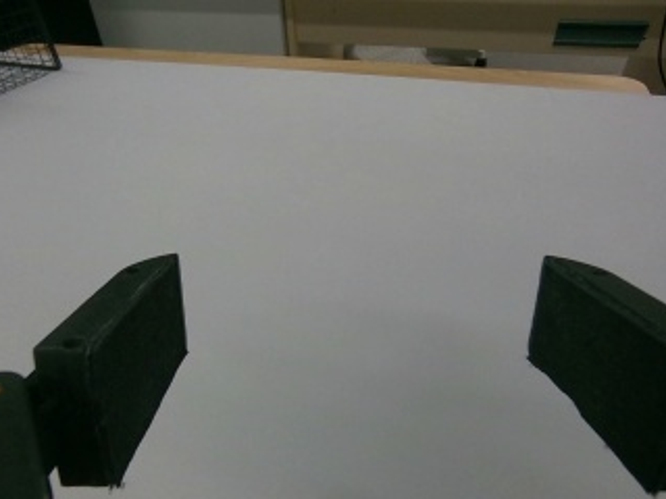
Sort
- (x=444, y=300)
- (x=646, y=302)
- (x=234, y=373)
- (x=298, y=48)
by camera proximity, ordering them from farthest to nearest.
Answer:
(x=298, y=48) > (x=444, y=300) > (x=234, y=373) > (x=646, y=302)

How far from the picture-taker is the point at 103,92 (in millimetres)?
421

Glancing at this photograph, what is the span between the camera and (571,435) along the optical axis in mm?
157

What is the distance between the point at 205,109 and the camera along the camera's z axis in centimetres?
38.1

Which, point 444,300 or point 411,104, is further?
point 411,104

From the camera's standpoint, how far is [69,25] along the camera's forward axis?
0.89 meters

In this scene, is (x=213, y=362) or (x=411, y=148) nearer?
(x=213, y=362)

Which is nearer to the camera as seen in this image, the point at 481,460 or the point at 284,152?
the point at 481,460

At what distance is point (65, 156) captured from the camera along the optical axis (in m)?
0.32

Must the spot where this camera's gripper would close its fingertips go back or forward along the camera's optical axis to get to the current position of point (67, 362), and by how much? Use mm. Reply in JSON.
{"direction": "back", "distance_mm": 52}

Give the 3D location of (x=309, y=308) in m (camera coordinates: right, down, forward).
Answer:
(-0.011, 0.027, 0.204)

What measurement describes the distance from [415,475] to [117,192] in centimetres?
24.0

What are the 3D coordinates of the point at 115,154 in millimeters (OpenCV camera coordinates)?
(-158, -69, 323)

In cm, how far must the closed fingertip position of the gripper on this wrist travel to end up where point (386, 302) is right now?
9.7

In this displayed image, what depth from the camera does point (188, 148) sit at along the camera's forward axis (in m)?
0.33

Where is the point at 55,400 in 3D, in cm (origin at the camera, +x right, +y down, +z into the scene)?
(-3.9, 2.1, 6.2)

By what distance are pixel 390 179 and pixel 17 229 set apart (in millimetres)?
224

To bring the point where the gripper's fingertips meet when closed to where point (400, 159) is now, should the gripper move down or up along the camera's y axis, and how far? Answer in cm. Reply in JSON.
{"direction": "up", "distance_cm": 6.7}

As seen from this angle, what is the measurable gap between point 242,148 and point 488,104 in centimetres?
19.9

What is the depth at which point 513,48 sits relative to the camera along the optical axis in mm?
1294

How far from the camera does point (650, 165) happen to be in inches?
11.41

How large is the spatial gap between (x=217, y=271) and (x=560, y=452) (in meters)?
0.16

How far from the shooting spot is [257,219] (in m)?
0.26

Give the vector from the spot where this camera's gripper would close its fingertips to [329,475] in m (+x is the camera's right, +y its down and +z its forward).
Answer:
(-0.006, 0.068, 0.035)

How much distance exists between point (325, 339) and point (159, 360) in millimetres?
111

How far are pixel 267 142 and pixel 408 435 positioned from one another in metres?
0.24

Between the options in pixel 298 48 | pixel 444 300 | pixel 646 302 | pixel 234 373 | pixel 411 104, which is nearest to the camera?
pixel 646 302
